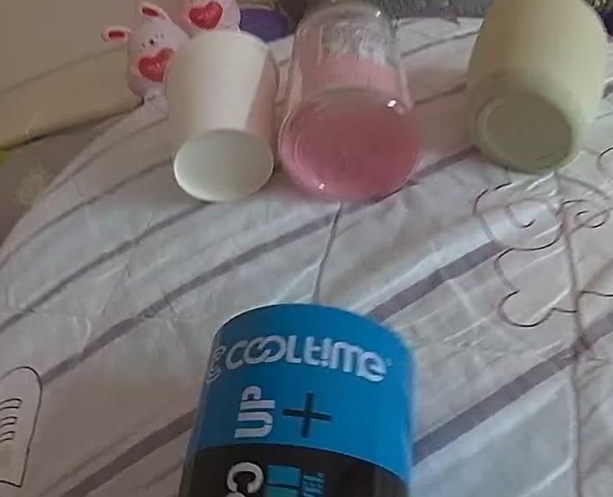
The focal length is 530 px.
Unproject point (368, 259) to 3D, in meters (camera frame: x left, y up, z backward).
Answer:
(-0.028, -0.005, -0.237)

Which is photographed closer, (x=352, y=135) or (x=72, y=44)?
(x=352, y=135)

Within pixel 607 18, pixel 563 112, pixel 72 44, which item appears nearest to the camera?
pixel 563 112

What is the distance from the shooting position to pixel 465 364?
0.188 m

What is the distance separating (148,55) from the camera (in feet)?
2.426

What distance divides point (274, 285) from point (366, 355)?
105mm

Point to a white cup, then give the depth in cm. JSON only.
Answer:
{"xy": [221, 128], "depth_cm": 26.2}

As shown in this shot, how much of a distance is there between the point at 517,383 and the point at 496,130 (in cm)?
13.4

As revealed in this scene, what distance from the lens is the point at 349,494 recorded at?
0.364 ft

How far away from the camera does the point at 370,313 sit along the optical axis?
0.707ft

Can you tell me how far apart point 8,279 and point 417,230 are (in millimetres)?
249

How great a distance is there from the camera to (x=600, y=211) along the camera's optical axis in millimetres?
229

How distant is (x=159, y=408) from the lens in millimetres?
204

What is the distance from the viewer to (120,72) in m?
1.292

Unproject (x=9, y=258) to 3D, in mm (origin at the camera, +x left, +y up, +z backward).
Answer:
(200, 4, -320)

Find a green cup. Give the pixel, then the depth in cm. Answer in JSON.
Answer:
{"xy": [535, 85], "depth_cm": 22.4}

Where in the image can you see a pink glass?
(349, 119)

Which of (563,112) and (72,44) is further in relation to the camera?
(72,44)

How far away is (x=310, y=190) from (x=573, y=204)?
0.132 m

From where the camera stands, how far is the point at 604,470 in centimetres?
14.4
